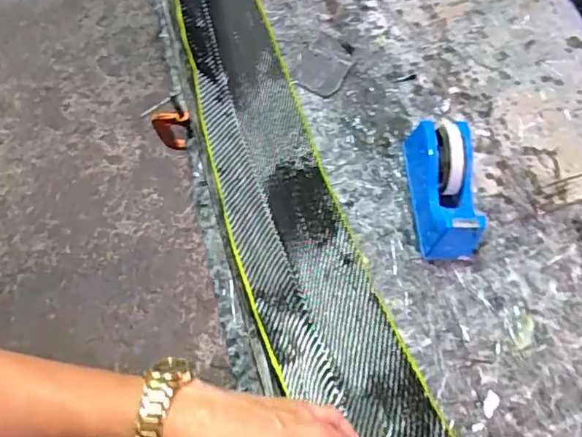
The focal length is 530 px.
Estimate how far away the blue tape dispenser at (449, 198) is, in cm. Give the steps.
Edges: (432, 120), (453, 260)
True size ≈ 17.1 cm
Apparent size = √((453 - 432)² + (260 - 120)²) = 142 px
Distance = focal length × true size / apparent size = 530 × 17.1 / 142 = 63.8 cm
